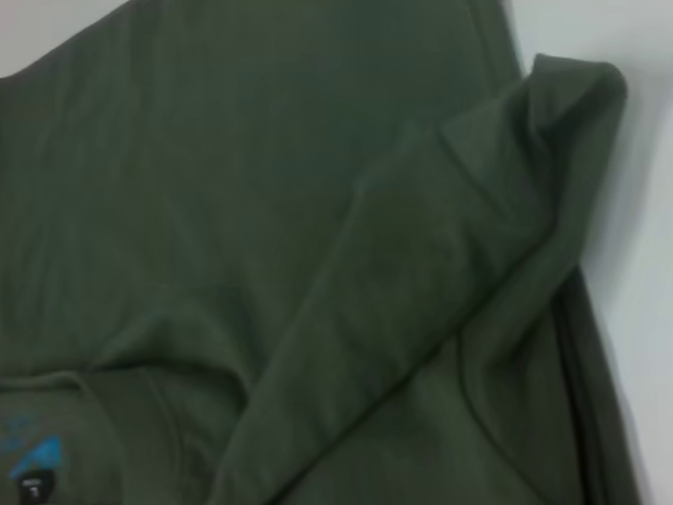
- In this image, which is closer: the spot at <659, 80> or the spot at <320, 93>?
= spot at <659, 80>
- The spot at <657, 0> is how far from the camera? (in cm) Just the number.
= 29.5
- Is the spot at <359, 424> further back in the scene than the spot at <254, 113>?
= no
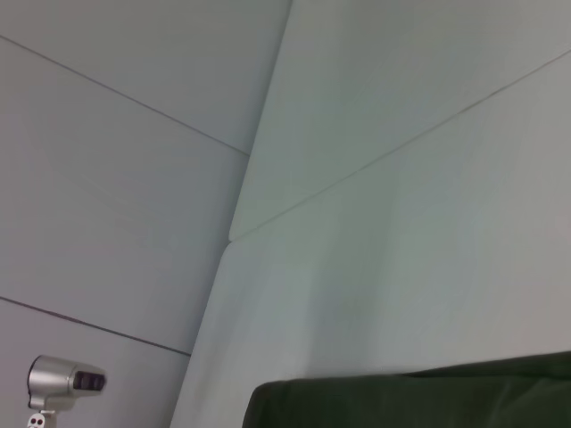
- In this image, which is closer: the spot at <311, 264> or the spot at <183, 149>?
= spot at <311, 264>
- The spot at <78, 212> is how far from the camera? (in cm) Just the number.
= 87.4
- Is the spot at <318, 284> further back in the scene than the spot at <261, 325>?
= no
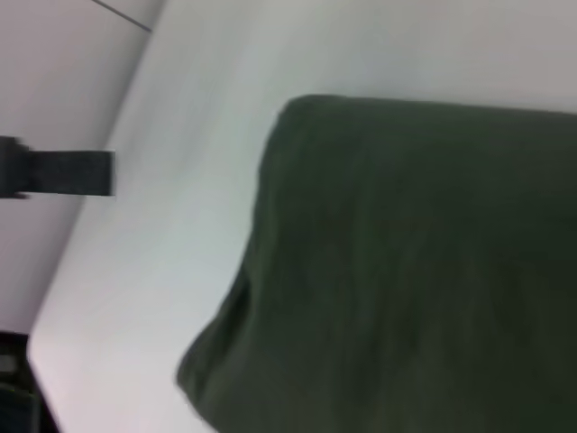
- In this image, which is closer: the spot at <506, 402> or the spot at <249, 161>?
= spot at <506, 402>
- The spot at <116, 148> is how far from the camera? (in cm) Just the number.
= 61.5
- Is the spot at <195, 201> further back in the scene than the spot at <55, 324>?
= no
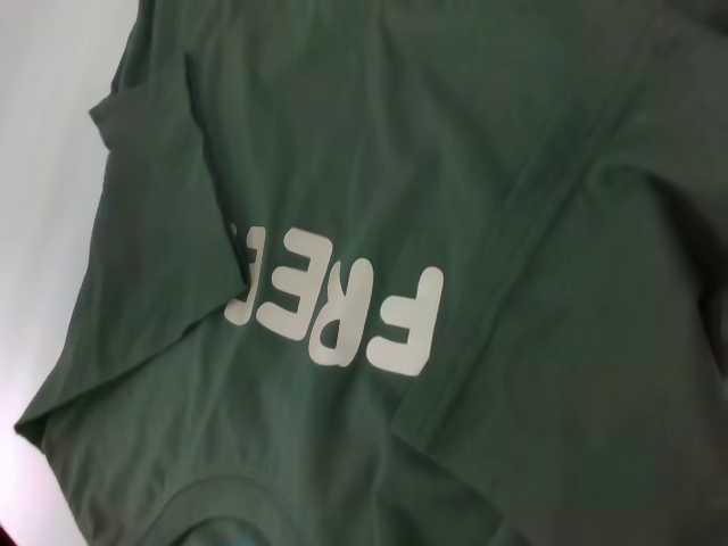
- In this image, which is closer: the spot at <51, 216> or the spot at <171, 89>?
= spot at <171, 89>
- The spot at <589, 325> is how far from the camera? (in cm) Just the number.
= 23.1
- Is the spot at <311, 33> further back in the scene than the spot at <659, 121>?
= yes
